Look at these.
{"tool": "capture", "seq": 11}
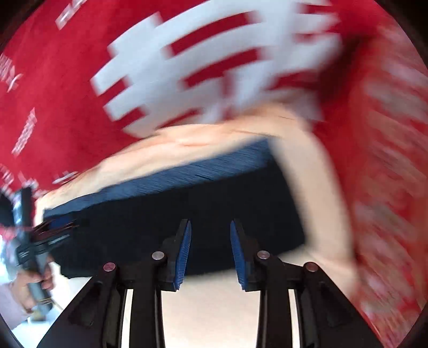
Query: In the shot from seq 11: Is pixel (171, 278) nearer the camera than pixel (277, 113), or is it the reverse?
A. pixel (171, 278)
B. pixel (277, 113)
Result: A
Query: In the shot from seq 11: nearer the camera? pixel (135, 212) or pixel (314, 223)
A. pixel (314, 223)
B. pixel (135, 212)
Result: A
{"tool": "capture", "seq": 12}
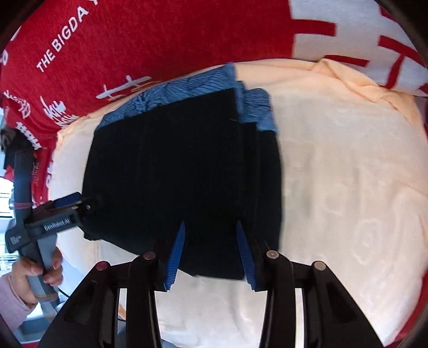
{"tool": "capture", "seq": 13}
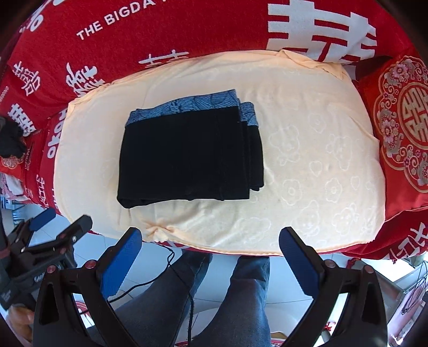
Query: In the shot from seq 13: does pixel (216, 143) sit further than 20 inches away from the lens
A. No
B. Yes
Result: A
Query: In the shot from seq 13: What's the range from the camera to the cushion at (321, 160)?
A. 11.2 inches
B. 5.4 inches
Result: A
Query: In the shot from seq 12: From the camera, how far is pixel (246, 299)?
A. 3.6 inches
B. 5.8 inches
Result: B
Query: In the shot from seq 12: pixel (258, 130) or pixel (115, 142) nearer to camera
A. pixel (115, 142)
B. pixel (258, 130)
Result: B
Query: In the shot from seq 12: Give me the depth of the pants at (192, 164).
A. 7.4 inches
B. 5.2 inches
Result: B
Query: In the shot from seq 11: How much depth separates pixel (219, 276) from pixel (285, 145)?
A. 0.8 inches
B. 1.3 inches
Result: B
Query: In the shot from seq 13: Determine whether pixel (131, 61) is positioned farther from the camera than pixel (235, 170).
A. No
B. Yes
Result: B
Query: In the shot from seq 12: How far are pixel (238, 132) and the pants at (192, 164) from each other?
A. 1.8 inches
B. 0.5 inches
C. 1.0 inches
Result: A
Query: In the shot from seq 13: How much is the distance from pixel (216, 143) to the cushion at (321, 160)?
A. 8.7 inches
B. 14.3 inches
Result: A
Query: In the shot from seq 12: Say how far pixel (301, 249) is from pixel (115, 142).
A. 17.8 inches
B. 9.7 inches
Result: B
